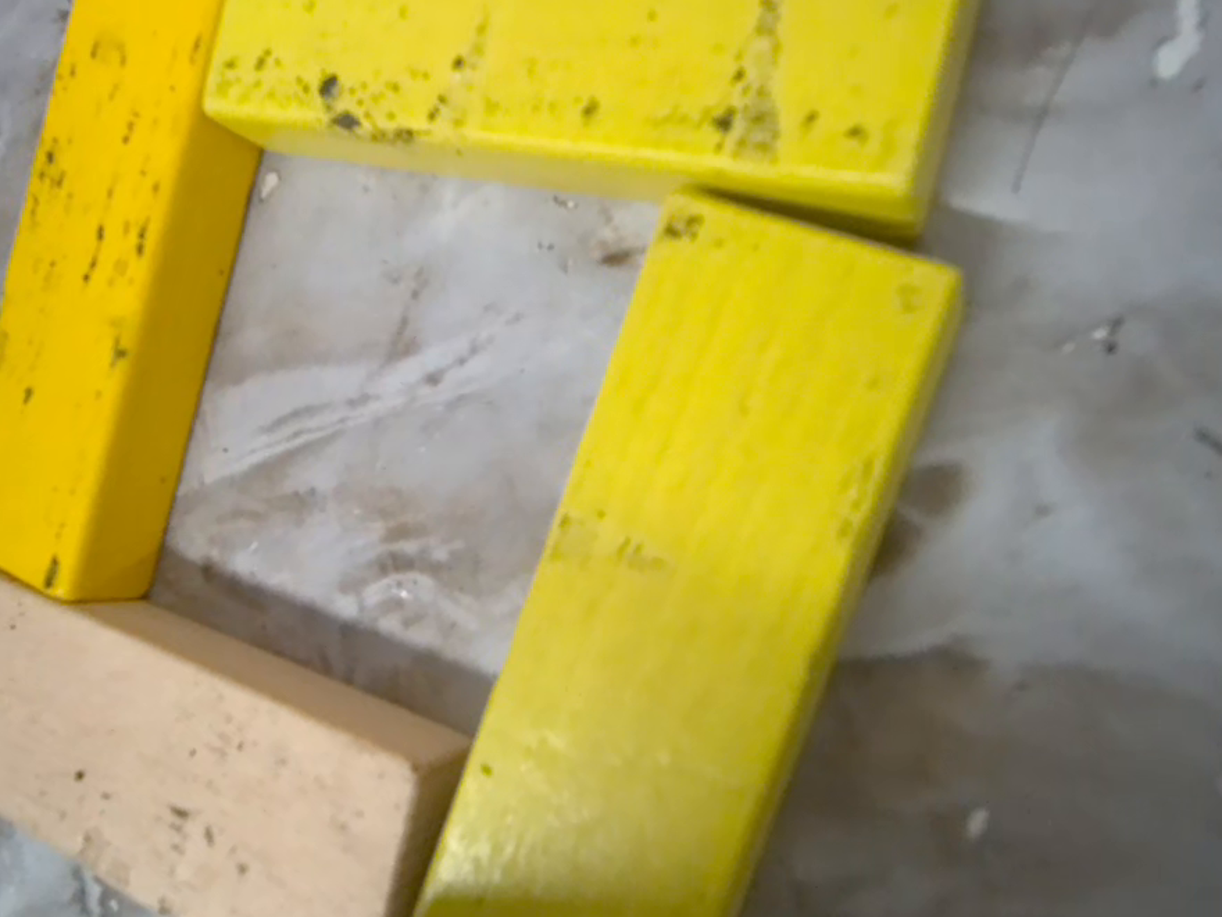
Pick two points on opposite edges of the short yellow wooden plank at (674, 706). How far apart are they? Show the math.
True size ~ 3.0 cm
Edge pixels: (510, 647), (797, 751)
Apparent size = sqrt((797 - 510)**2 + (751 - 647)**2) = 305 px
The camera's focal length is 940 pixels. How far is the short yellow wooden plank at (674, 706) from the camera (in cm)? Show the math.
Distance = focal length * true size / apparent size = 940 * 3.0 / 305 = 9.2 cm
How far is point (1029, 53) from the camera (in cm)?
9.3
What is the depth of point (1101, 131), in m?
0.090
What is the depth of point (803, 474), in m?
0.086
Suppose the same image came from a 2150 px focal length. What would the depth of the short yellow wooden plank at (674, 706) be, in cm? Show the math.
Distance = focal length * true size / apparent size = 2150 * 3.0 / 305 = 21.1 cm
